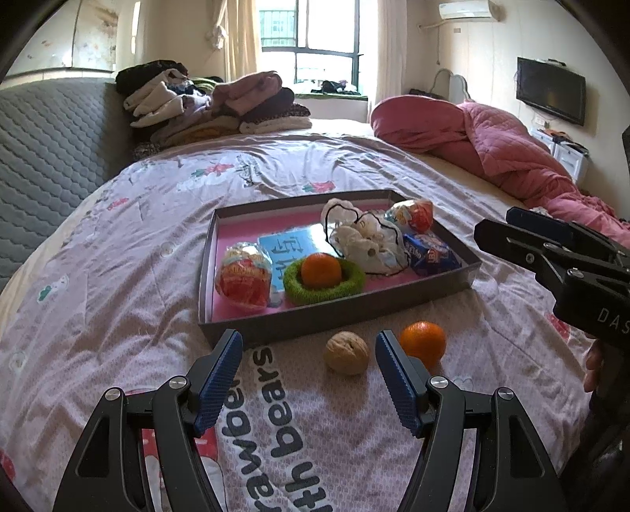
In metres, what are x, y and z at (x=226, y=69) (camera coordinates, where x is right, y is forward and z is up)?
(-0.882, 1.768, 2.094)

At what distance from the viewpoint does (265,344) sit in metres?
0.201

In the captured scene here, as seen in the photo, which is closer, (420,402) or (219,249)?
(420,402)

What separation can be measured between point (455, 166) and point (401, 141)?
0.742 feet

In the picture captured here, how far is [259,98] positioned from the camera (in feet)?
3.143

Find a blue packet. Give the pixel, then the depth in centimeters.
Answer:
[433,254], 24.4 centimeters

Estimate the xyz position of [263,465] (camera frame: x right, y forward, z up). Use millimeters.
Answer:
(-31, 120, -129)

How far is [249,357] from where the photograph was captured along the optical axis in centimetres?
18.9

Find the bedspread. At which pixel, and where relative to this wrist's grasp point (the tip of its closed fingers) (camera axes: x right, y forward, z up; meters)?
(129, 252), offset (-0.278, 0.164, 0.062)

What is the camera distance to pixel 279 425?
0.470ft

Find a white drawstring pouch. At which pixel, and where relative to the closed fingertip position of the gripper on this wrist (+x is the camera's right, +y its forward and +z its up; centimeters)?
[364,242], offset (5.3, 11.0, 6.3)

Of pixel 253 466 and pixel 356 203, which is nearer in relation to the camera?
pixel 253 466

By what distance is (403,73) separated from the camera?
2140 millimetres

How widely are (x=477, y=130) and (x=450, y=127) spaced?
110mm

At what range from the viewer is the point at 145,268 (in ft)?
0.873

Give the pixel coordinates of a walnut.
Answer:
[347, 351]

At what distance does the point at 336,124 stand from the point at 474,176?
86.6 centimetres

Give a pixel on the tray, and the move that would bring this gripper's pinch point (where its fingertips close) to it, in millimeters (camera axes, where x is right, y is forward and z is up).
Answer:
[441, 280], offset (132, 91, 24)

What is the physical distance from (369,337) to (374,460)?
0.349 ft

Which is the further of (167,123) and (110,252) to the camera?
(167,123)

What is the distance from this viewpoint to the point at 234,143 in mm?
777

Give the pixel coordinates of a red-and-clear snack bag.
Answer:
(243, 276)

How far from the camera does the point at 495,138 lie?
53.6cm
